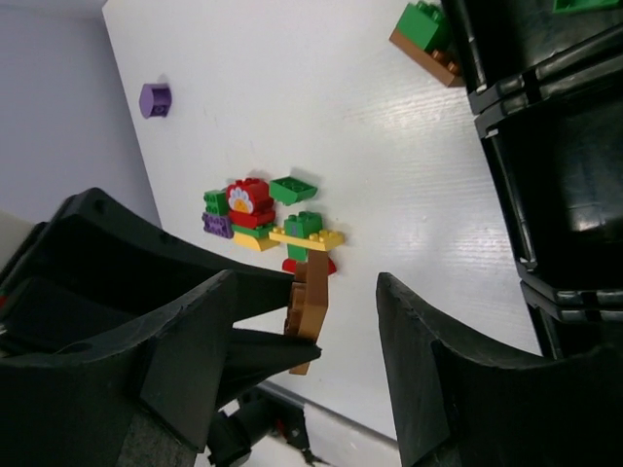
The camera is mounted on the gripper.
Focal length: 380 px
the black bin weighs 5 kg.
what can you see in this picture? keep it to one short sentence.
black gripper fingers, colorful toy blocks, a black bin and a second robot gripper on a white table.
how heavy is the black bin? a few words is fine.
it's 5 kg
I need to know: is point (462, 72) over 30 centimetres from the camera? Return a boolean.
False
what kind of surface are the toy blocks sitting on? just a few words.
a flat white tabletop
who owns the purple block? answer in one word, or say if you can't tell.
unknown
